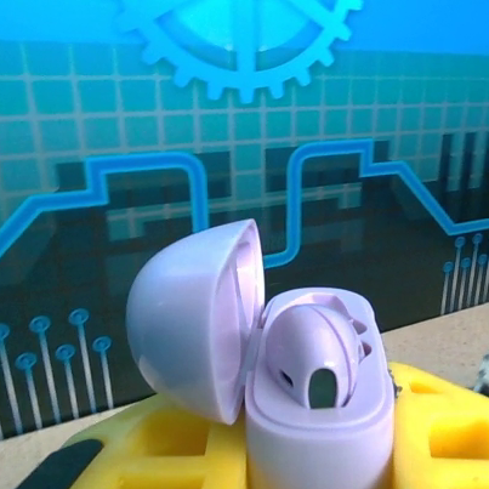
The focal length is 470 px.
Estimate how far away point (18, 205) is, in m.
0.45
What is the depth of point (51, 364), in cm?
50.4
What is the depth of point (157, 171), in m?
0.50
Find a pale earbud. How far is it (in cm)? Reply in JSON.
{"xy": [316, 352], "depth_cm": 6.3}
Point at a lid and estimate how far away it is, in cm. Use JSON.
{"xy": [197, 297], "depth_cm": 6.3}
